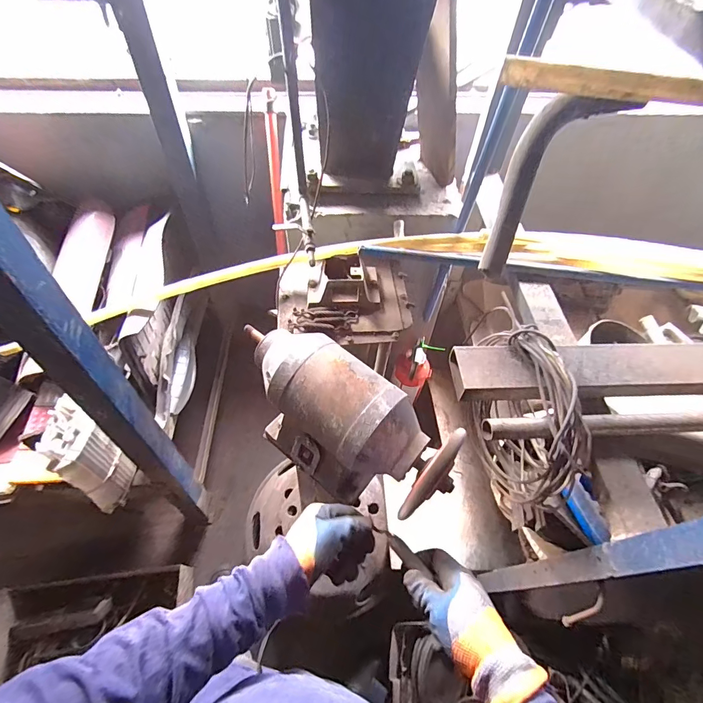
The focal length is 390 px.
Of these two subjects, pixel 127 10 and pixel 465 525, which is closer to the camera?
pixel 127 10

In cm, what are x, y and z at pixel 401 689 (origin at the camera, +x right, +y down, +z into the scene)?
(14.1, 95.8, 109.7)

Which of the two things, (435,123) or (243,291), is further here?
(243,291)

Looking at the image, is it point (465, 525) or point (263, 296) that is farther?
point (263, 296)

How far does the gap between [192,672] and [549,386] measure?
65.5 cm

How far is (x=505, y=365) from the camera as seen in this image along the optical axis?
0.755 meters

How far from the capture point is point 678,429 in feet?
2.343

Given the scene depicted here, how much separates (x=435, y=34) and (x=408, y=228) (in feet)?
1.393

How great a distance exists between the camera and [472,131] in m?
1.206

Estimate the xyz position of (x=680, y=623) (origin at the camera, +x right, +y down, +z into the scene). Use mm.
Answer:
(1017, 842, 1195)

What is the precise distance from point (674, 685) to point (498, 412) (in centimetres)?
104.1

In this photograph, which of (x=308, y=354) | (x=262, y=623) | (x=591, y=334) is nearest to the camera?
(x=262, y=623)

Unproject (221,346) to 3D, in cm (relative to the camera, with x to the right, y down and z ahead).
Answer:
(-60.4, -2.4, 179.8)

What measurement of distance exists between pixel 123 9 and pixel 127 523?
1.714 metres

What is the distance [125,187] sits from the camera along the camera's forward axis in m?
1.356

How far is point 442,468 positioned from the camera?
17.76 inches

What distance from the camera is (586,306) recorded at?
5.527 ft

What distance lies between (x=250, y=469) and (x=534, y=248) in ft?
4.004

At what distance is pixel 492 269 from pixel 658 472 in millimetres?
896

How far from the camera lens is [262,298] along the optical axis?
185.2 cm

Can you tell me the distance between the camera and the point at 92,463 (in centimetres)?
94.5

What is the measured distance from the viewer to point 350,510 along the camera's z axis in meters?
0.496

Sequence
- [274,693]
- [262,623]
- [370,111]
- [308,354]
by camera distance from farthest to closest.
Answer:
[370,111] → [308,354] → [262,623] → [274,693]
